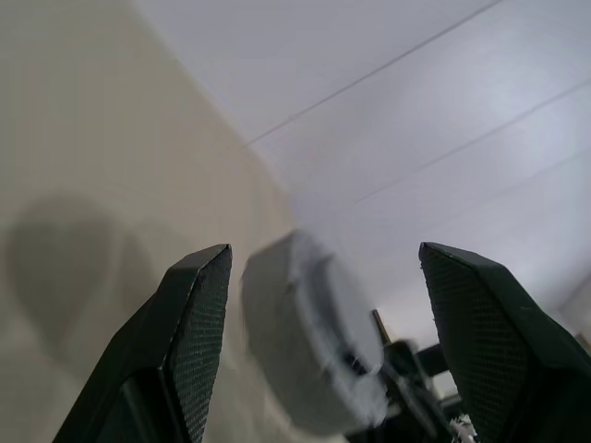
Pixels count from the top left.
Of the pair the spot at pixel (461,371) and the spot at pixel (333,260), the one farther out is the spot at pixel (333,260).
By my estimate, the spot at pixel (492,279) is 7.3 centimeters from the camera.
Taking the spot at pixel (13,316) as the reference, the spot at pixel (330,103) is farther away by 58.6 centimeters.
The distance from the camera to the spot at pixel (498,288) is 7.1 centimeters.
Between the spot at pixel (463,267) and the spot at pixel (498,288), the distance is 1.0 centimeters.
